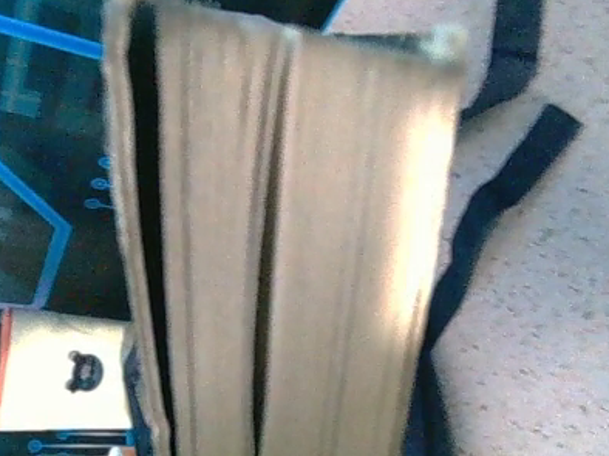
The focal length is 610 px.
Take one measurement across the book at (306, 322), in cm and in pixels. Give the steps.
True span ~ 2.4 cm
Endpoints: (130, 296), (420, 339)
Span in the image = sqrt((420 - 130)**2 + (339 - 296)**2) = 293 px
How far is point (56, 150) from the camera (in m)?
0.629
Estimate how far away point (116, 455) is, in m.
0.705
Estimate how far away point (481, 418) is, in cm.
31.0
